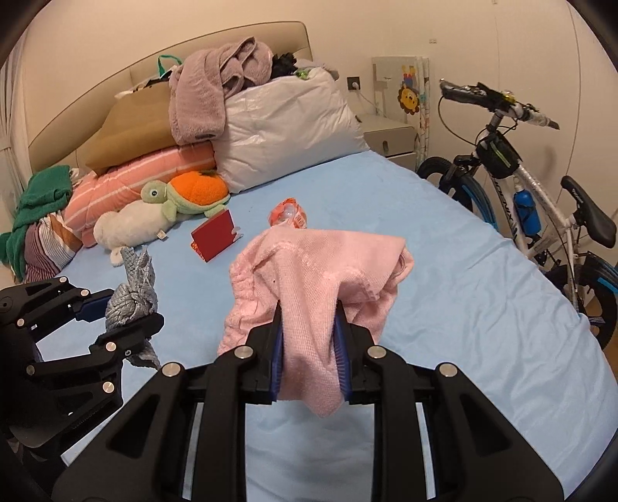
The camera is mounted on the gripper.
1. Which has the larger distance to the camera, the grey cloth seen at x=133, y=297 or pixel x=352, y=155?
pixel x=352, y=155
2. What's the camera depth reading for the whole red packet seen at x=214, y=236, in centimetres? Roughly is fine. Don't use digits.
forty-four centimetres
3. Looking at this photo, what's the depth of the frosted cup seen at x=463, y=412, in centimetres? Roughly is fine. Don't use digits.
not visible
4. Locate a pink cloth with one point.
x=321, y=278
